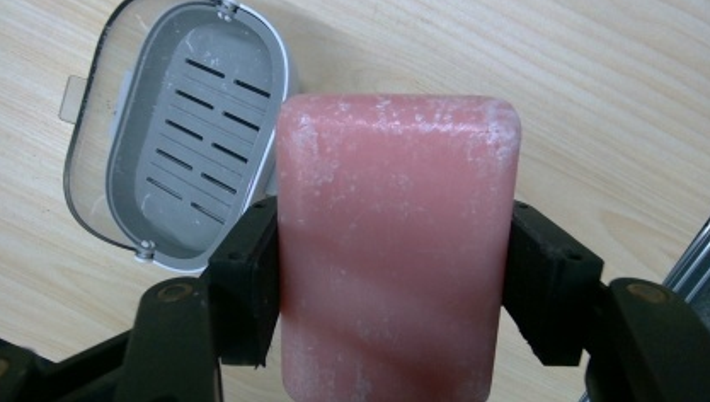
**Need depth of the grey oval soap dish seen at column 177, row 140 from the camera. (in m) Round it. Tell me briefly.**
The grey oval soap dish seen at column 177, row 140 sits 0.19 m from the camera.

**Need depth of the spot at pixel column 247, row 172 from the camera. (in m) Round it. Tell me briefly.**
The spot at pixel column 247, row 172 sits 0.16 m from the camera.

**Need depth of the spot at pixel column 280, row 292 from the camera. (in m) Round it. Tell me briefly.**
The spot at pixel column 280, row 292 sits 0.09 m from the camera.

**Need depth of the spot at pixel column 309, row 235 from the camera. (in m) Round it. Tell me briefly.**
The spot at pixel column 309, row 235 sits 0.08 m from the camera.

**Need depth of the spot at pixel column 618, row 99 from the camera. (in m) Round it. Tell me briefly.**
The spot at pixel column 618, row 99 sits 0.21 m from the camera.

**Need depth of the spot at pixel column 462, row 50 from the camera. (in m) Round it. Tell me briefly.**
The spot at pixel column 462, row 50 sits 0.21 m from the camera.

